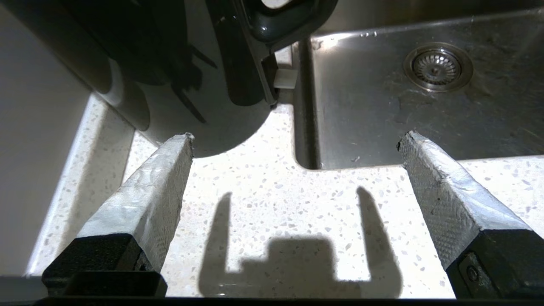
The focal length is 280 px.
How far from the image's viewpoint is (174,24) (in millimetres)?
142

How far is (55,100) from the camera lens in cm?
19.8

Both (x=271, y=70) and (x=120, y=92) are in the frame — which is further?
(x=271, y=70)

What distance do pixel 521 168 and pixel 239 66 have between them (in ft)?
0.71

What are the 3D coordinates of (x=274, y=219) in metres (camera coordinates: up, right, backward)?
(-0.048, 0.002, -0.214)

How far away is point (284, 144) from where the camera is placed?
24.1cm

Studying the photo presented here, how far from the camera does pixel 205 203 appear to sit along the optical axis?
23.0 centimetres

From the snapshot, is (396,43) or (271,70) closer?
(271,70)

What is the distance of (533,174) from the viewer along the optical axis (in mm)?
194

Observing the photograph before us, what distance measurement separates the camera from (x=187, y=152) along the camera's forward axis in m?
0.12

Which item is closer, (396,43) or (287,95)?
(287,95)

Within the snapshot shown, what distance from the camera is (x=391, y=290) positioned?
18.1cm

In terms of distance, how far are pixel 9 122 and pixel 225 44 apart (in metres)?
0.14

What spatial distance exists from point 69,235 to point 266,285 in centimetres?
14.2

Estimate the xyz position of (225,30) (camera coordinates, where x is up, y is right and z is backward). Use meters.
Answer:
(0.075, -0.028, -0.161)

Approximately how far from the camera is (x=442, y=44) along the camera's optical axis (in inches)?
20.68

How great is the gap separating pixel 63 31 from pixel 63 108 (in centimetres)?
8.8

